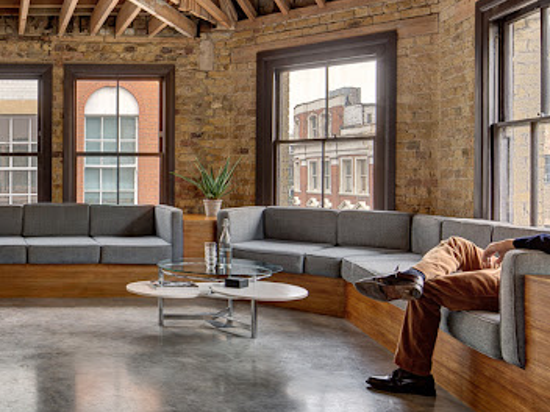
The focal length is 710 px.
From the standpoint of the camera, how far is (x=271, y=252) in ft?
19.5

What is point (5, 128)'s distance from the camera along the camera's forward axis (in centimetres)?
782

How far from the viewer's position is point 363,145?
261 inches

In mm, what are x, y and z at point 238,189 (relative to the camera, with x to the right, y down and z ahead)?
(-388, -176, 7619)

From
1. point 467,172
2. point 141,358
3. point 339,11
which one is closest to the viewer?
point 141,358

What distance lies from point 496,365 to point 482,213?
7.96 ft

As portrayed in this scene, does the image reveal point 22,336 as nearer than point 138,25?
Yes

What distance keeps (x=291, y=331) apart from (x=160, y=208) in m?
2.51

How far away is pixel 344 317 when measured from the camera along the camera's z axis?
558 cm

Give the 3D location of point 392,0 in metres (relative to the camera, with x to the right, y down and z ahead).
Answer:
(1.08, -1.88, 6.43)

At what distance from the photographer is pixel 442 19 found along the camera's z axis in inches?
238

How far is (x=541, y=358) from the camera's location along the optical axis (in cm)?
277

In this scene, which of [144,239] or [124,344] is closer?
[124,344]

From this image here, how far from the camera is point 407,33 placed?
6.32 meters

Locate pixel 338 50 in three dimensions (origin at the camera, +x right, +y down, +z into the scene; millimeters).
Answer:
(611, -1499, 6818)

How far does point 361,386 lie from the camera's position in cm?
372

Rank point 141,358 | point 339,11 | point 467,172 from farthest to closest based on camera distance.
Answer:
point 339,11 > point 467,172 > point 141,358

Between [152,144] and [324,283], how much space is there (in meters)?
3.11

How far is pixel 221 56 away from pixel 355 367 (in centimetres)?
462

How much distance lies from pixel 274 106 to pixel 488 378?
15.2 feet

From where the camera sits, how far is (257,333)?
493 cm

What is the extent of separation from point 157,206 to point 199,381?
3.59 meters

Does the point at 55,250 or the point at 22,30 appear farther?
the point at 22,30
